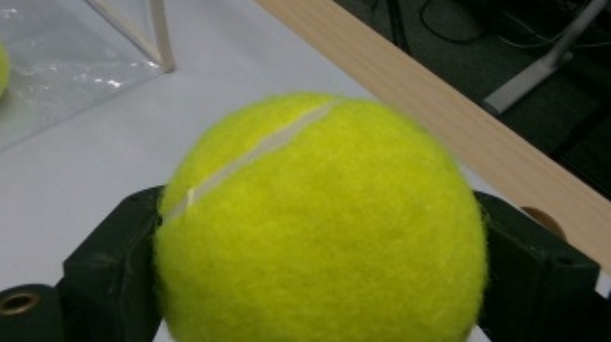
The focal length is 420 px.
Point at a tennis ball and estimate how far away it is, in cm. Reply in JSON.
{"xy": [321, 232], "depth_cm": 6.7}
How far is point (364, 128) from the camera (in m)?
0.07
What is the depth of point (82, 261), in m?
0.07
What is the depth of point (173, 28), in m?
0.39
